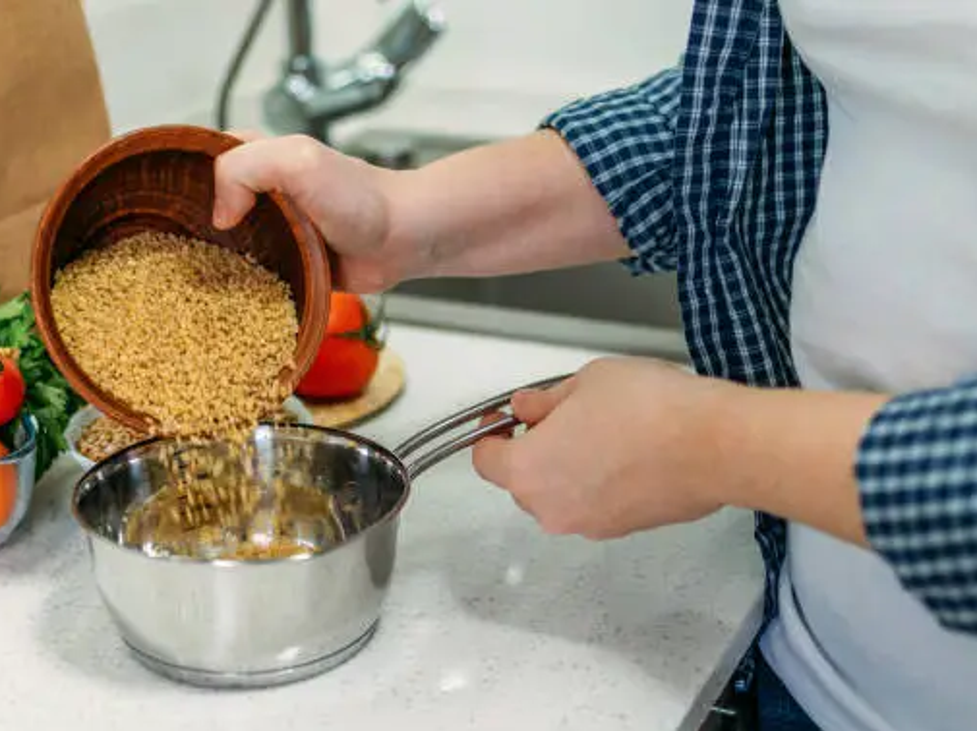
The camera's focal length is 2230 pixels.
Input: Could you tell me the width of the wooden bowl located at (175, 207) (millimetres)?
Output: 158 millimeters.
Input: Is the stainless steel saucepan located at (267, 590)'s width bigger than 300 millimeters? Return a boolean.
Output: False
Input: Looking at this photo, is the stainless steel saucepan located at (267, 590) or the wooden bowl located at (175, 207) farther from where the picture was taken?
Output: The wooden bowl.
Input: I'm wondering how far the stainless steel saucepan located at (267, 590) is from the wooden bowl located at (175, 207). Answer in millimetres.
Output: 269 millimeters.
